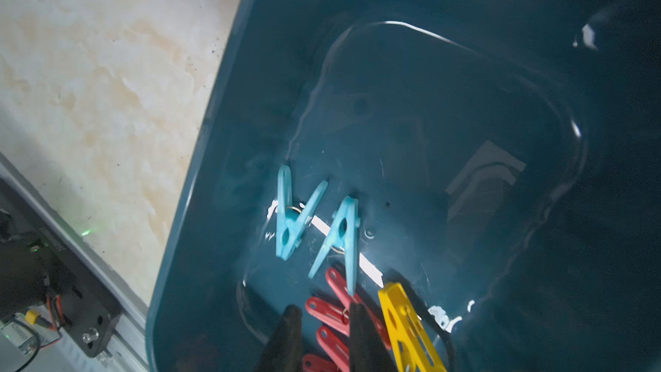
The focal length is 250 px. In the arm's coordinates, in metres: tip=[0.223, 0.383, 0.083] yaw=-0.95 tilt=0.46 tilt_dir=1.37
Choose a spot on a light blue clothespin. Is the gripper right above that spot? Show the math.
Light blue clothespin: pixel (339, 239)
Going straight down, the gripper lands at: (357, 242)
Offset right in the image ≈ -0.010 m
Offset up in the image ≈ 0.001 m
Image right, in the arm's axes = (cos(yaw), sin(yaw)) = (cos(-0.95), sin(-0.95)) = (0.582, -0.813)
Image up, in the arm's axes = (-sin(yaw), cos(yaw)) = (0.813, 0.582)
Move = offset right · image right + offset up · image up = -0.010 · (0.582, -0.813) + 0.001 · (0.813, 0.582) = (-0.005, 0.009) m
Goal = tip + move = (0.223, 0.383) + (-0.005, 0.009) = (0.218, 0.392) m
Distance to move = √((-0.005)² + 0.009²) = 0.010 m
Lined up (within 0.02 m)? 0.010 < 0.02, so yes
